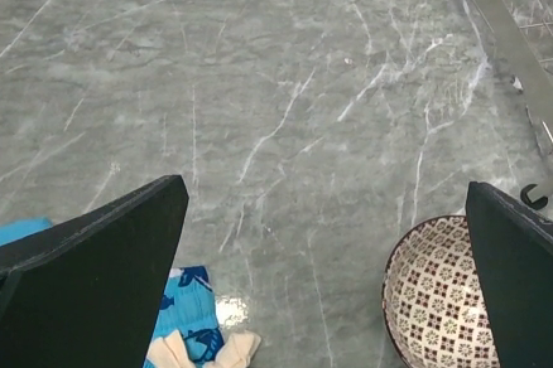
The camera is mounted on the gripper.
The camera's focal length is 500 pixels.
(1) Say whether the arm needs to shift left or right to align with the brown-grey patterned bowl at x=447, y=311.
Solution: Right
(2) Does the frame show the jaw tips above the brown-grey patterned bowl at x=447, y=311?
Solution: Yes
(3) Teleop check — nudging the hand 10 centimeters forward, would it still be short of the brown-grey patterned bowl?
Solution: No
